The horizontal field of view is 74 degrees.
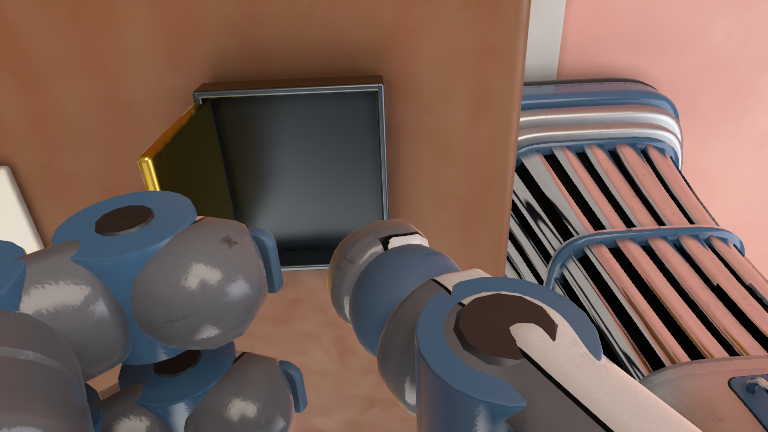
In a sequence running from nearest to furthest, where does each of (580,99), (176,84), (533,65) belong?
(176,84), (580,99), (533,65)

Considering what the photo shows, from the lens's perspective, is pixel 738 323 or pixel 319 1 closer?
pixel 319 1

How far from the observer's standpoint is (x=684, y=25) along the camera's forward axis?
1.079m

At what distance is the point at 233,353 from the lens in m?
0.097

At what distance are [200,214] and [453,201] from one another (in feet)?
0.572

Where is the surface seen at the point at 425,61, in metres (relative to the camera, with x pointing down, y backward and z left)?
(-0.097, -0.319, -0.026)

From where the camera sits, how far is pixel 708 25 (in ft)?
3.544

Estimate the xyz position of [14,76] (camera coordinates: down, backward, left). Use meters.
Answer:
(-0.088, -0.317, 0.232)

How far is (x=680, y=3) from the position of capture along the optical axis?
41.63 inches

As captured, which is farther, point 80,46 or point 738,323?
point 738,323

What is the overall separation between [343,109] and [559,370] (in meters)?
0.281

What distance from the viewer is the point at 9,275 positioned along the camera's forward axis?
6.8cm

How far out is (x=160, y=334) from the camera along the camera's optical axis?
0.075 meters

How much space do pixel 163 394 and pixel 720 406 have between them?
0.531m

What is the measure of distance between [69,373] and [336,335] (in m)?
0.373

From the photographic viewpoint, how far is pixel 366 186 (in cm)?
35.5

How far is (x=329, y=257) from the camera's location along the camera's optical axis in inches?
14.47

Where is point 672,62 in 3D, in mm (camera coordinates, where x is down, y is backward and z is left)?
(-339, -1117, -637)

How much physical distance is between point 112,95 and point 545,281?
66.9 cm

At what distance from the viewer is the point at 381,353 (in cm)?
8.4

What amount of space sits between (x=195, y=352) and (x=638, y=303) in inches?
26.36

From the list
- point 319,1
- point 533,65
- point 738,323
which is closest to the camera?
point 319,1

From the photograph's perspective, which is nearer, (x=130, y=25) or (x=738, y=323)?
(x=130, y=25)
